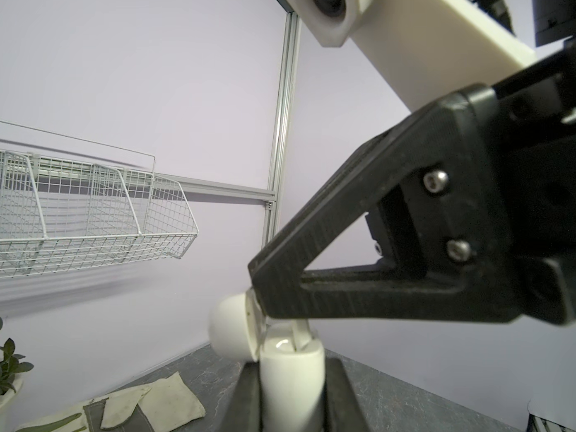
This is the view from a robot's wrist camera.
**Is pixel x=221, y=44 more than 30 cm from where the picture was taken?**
yes

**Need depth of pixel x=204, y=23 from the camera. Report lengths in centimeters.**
63.4 cm

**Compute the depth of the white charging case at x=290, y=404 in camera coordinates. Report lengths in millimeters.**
76 mm

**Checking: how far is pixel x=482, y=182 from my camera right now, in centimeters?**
7.7 cm

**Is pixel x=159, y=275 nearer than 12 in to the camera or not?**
no

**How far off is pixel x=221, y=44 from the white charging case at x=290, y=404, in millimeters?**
768 mm

